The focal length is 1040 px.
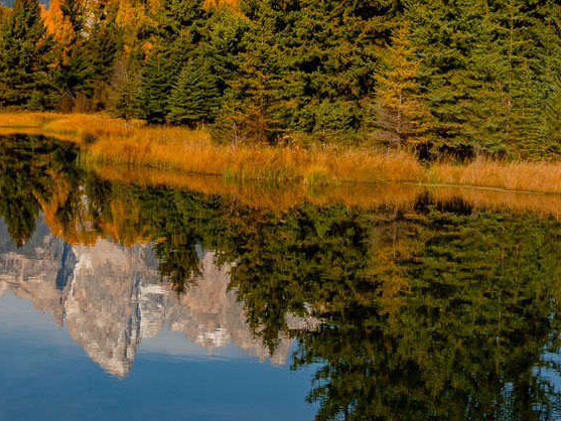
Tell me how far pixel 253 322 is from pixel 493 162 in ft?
71.3

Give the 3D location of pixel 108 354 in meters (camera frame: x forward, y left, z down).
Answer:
(11.52, 1.93, 1.59)

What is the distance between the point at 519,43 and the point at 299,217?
19981 mm

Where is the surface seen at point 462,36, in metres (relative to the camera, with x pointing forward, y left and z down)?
(33.73, -5.62, -5.52)

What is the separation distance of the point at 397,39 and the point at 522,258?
53.6ft

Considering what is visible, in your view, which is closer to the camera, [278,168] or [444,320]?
[444,320]

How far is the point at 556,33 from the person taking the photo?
147 ft

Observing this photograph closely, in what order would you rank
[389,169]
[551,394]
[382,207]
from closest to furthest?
1. [551,394]
2. [382,207]
3. [389,169]

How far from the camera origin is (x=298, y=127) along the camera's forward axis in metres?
38.2

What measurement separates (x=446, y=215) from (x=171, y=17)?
46.3 meters

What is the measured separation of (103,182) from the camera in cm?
3374

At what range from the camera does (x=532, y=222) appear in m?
23.2

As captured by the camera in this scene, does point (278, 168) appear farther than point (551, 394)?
Yes

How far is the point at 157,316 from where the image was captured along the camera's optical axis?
13.0 metres

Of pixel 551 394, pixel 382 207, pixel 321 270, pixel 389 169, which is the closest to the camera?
pixel 551 394

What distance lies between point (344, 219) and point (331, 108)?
45.3 feet

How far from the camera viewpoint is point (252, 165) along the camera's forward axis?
115 feet

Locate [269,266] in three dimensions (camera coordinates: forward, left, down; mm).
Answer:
(16417, 218, 850)

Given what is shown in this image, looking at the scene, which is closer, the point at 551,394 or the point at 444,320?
the point at 551,394

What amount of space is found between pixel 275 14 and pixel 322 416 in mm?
39216

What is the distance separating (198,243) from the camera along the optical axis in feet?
63.6

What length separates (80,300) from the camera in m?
14.1

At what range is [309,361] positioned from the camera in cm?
1090
